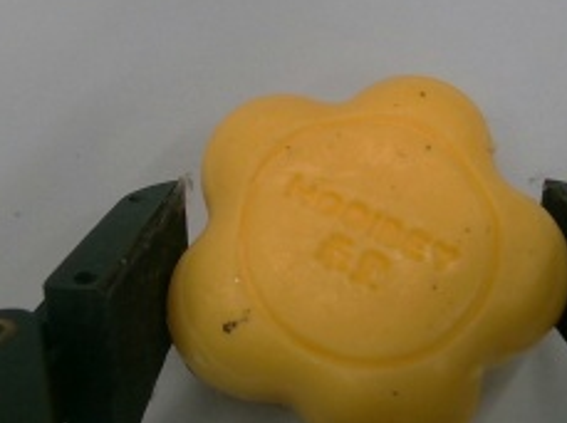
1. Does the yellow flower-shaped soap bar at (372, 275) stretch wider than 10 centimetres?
no
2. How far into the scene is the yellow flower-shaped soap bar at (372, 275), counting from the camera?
3.0 inches
